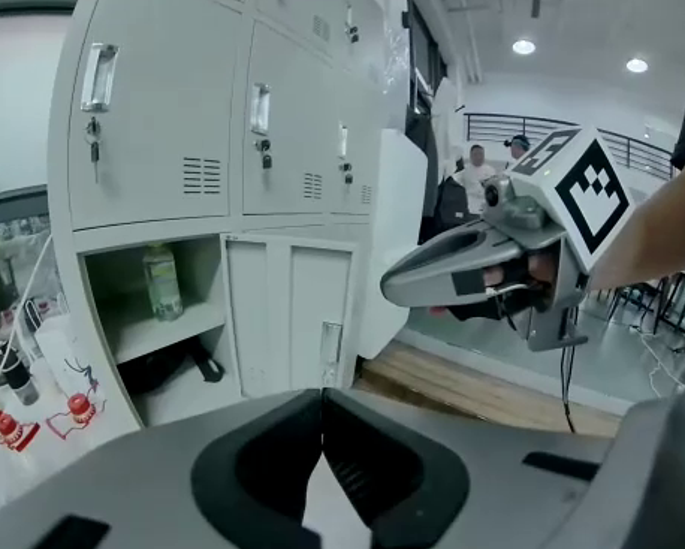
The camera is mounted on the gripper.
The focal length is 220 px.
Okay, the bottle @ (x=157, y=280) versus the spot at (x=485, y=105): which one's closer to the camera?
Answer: bottle @ (x=157, y=280)
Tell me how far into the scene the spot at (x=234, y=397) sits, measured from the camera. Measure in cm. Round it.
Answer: 53
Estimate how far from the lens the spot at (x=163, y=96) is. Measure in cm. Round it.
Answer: 24
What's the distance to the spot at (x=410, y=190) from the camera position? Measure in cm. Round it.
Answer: 105
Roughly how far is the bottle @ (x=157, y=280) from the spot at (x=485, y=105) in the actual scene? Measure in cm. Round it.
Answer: 741
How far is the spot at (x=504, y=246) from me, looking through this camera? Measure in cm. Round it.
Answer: 14
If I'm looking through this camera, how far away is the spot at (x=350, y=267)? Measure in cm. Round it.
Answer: 38
